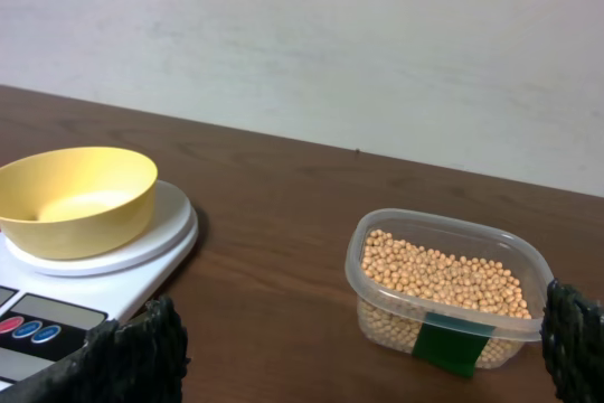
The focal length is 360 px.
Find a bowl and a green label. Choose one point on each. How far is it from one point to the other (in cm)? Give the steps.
Bowl: at (77, 191), depth ≈ 32.8 cm
Green label: at (450, 347), depth ≈ 26.3 cm
Difference across the image ≈ 34.1 cm
Depth difference = 32.8 − 26.3 = 6.5 cm
Straight-line distance = √(difference across the image² + depth difference²) = √(34.1² + 6.5²) = 34.7 cm
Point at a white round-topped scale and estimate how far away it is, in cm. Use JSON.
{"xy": [171, 223], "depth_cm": 33.1}
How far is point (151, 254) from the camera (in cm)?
30.2
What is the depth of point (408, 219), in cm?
32.8
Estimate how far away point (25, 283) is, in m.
0.270
